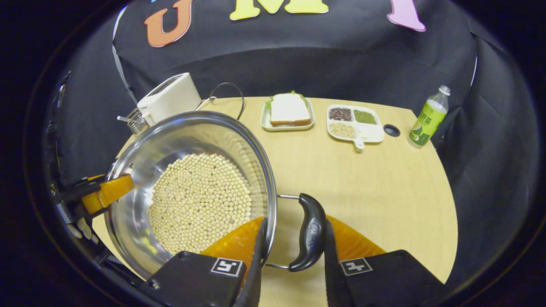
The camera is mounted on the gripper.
Q1. Are the camera and the green bottle near <427, 117> separated by more than 10 centimetres? Answer yes or no.
A1. yes

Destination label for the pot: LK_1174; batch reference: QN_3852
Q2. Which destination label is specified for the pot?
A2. The destination label specified for the pot is LK_1174.

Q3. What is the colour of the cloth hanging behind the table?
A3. Black

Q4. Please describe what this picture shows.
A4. A gripper with orange fingers is near a metal pot of small, round, pale items on a light wooden table, with a sandwich, a sectioned white dish, a bottle and a white appliance also on the table.

